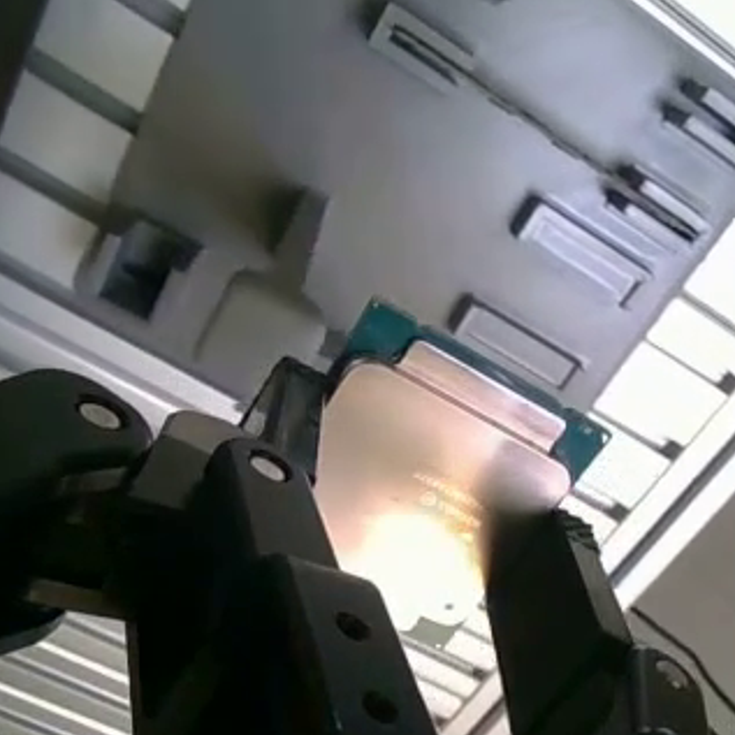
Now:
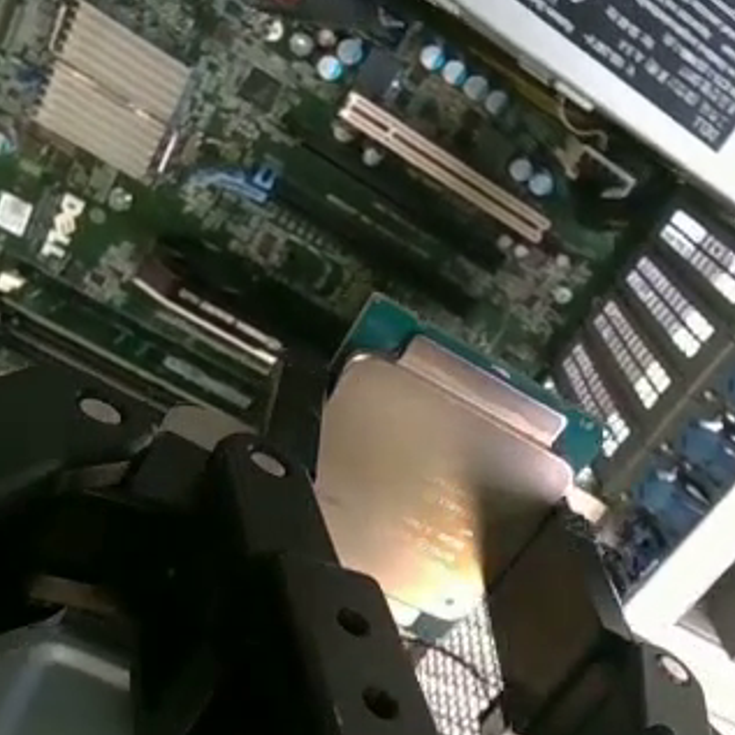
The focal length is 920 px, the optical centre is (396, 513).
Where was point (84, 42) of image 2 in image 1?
out of view
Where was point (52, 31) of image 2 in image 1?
out of view
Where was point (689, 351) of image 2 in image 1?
out of view
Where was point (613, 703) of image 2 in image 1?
on the gripper
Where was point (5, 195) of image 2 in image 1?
out of view
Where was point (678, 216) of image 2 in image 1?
out of view
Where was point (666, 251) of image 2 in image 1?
out of view
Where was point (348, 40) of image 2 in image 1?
out of view
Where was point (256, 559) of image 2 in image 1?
on the gripper
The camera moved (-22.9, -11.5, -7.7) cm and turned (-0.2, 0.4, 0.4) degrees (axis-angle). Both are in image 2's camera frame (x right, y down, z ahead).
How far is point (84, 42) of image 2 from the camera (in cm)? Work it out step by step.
In image 1: out of view, so can't triangulate
Estimated depth ≈ 31.4 cm
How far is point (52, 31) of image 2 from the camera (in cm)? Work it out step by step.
In image 1: out of view, so can't triangulate
Estimated depth ≈ 31.4 cm
